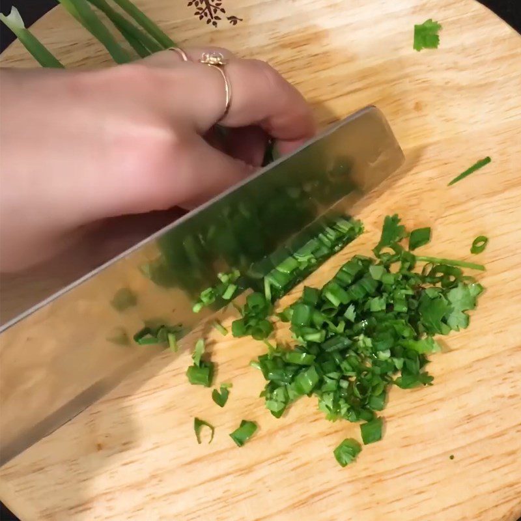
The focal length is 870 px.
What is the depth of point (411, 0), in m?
0.339
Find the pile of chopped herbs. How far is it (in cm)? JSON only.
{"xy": [368, 333], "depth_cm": 31.0}
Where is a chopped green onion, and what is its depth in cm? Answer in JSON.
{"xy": [451, 262], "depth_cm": 31.3}
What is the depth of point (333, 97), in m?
0.336
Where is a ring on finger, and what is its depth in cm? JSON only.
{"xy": [220, 66], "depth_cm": 29.4}
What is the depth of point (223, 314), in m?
0.318
